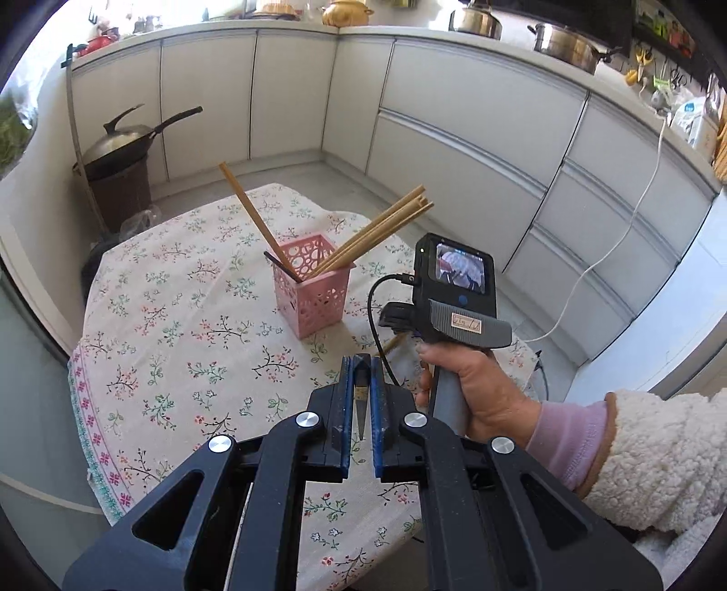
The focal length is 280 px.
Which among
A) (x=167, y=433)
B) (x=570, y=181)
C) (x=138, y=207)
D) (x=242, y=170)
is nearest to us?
(x=167, y=433)

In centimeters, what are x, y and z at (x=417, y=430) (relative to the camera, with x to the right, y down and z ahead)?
(1.5, 3.7, 7.1)

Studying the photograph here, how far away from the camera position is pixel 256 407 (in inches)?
11.07

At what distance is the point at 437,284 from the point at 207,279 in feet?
1.107

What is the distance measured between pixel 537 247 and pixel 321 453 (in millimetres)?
850

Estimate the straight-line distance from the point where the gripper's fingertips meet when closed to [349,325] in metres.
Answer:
0.253

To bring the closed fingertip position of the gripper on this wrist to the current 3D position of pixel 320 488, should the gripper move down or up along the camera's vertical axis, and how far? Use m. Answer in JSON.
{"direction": "down", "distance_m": 0.158}

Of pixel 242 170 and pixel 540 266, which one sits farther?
pixel 242 170

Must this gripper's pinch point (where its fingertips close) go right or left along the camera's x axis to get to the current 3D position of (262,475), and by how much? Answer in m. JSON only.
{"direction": "left", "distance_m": 0.023}

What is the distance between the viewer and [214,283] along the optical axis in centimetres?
38.3

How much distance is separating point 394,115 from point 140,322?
3.448 ft

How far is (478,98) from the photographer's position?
64.3 cm

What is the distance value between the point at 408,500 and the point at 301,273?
12.25 inches

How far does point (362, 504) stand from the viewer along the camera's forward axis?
22.7 centimetres

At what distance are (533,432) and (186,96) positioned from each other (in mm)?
1357

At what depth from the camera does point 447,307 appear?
215 millimetres

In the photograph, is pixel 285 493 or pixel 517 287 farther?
pixel 517 287

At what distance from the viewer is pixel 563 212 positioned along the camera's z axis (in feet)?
1.970

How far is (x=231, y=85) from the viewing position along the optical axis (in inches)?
32.19

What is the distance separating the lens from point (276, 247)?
288mm

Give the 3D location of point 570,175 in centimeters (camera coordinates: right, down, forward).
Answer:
(54.5, -32.3, 54.0)

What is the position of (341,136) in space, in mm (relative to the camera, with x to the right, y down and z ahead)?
(-107, -782, 1199)

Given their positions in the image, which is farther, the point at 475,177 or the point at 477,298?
the point at 475,177

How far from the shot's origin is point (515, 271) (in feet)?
2.634

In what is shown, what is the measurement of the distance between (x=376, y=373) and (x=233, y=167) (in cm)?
136.1

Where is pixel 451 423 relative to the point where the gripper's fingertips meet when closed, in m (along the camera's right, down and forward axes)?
(0.068, 0.063, 0.065)

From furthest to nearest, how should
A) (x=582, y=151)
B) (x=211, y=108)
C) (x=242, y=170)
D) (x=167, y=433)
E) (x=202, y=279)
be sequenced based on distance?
1. (x=242, y=170)
2. (x=211, y=108)
3. (x=582, y=151)
4. (x=202, y=279)
5. (x=167, y=433)
